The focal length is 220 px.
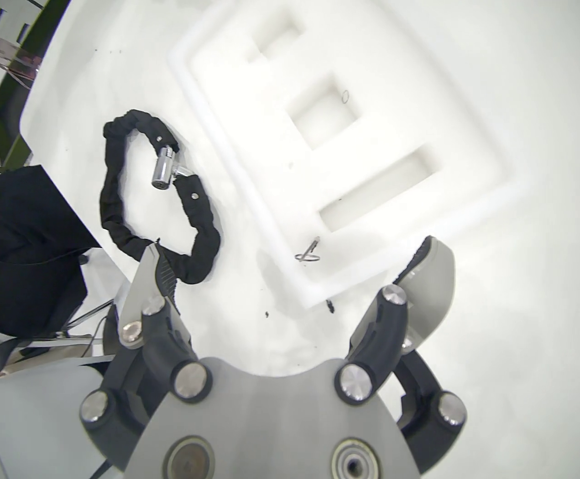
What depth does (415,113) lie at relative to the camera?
0.173 meters

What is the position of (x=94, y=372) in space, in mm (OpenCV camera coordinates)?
(-343, 233, 353)

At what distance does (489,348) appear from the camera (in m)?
0.200

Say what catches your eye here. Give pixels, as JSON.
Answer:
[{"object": "key", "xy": [310, 250]}]

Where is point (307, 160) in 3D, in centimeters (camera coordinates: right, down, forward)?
(1.4, -7.1, 19.8)

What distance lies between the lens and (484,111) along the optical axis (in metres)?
0.159

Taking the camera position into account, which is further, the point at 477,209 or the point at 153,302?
the point at 477,209

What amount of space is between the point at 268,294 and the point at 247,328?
0.174ft

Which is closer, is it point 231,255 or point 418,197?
point 418,197

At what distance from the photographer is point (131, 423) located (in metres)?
0.063

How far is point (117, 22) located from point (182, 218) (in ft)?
1.071

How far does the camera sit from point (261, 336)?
26.5 cm

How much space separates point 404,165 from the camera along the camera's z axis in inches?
7.17

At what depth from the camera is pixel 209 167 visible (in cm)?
26.3

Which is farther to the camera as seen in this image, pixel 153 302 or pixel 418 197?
pixel 418 197

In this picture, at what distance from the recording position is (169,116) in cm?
27.1

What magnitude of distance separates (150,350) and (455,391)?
0.906 ft

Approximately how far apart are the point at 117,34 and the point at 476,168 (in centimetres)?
49.0
